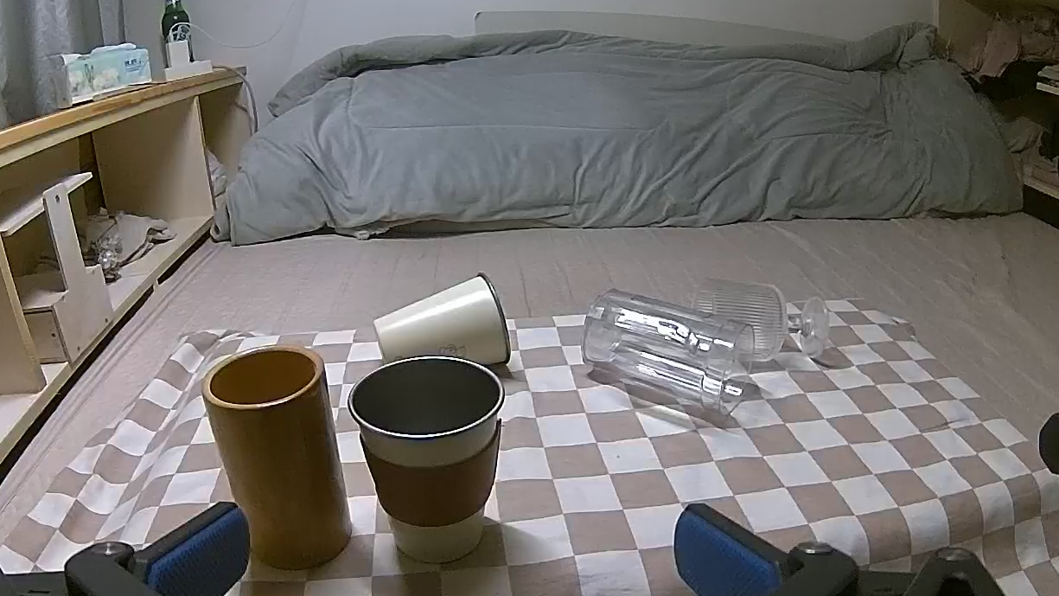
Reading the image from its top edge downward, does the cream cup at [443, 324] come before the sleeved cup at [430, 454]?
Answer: Yes
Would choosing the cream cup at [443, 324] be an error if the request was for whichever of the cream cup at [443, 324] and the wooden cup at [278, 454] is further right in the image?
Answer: No
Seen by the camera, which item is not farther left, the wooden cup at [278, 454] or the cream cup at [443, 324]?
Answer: The cream cup
